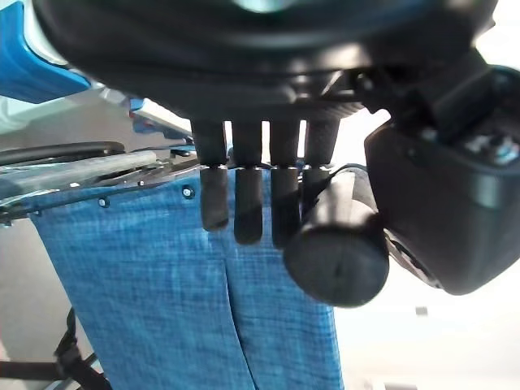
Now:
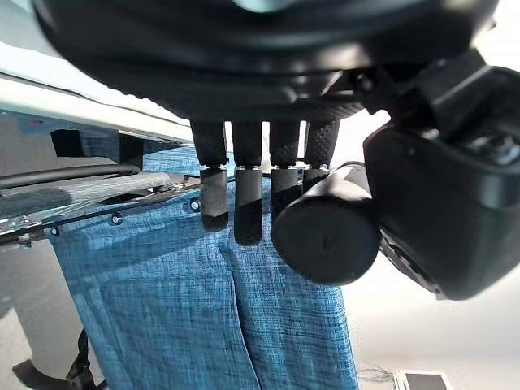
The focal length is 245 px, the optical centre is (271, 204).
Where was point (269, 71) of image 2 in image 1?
on the gripper
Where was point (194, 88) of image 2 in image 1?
on the gripper
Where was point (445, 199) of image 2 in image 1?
on the gripper
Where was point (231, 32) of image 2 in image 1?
on the gripper
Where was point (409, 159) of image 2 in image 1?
on the gripper
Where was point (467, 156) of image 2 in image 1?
on the gripper
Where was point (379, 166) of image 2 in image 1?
on the gripper
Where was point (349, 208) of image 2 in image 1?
moved
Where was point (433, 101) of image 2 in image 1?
on the gripper
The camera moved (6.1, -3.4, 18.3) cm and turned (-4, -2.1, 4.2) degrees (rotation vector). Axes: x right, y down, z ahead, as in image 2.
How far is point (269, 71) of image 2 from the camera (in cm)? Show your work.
Match in image 1: it moves with the camera, so can't triangulate
Estimated depth ~ 5.4 cm
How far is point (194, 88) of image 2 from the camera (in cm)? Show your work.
Match in image 1: it moves with the camera, so can't triangulate
Estimated depth ~ 6.0 cm
